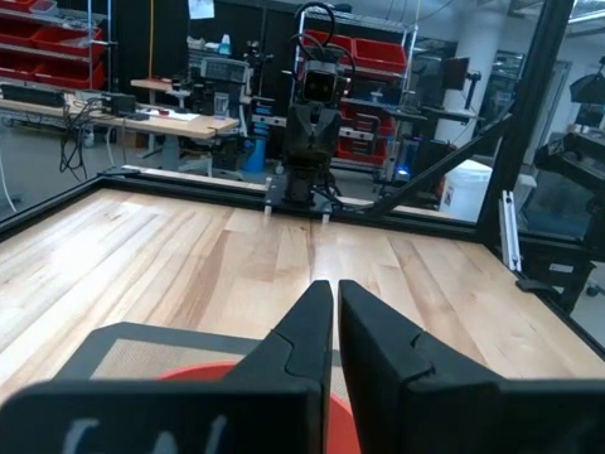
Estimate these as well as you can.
Query: Check: the spot at (x=517, y=371) nearer than 0.2 m to camera?
Result: No
Query: Check: the spot at (x=274, y=27) nearer than 1.8 m to camera?
Result: No
Query: Check: the spot at (x=372, y=59) nearer than 8.8 m to camera?
Result: Yes
Query: Check: the spot at (x=435, y=23) nearer than 3 m to camera?
Result: No
Query: Check: the spot at (x=385, y=423) nearer than 0.2 m to camera?
Result: Yes
Query: Check: the spot at (x=28, y=191) nearer than 5 m to camera?
Result: Yes
Query: The spot at (x=372, y=59) to the spot at (x=517, y=371), how far? A rough figure will do.
Result: 4.4 m
Query: Let me know the depth of the spot at (x=598, y=312). A rough figure will do.
Result: 2.5 m
